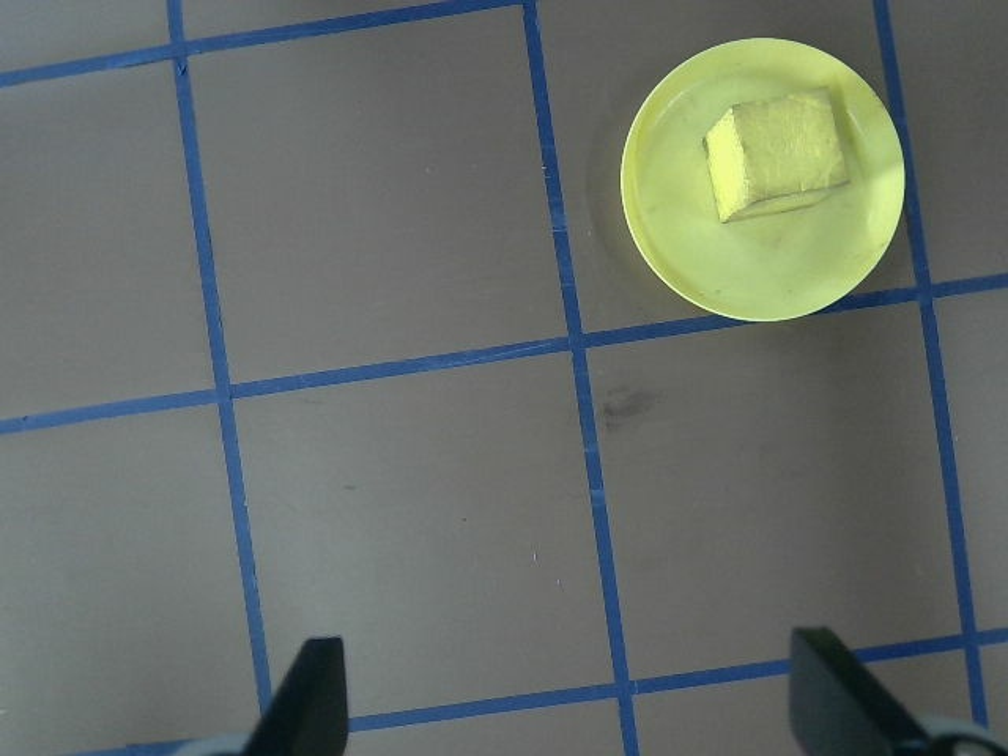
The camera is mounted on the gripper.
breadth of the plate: 18.7 cm
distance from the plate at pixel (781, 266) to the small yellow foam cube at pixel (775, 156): 7.8 cm
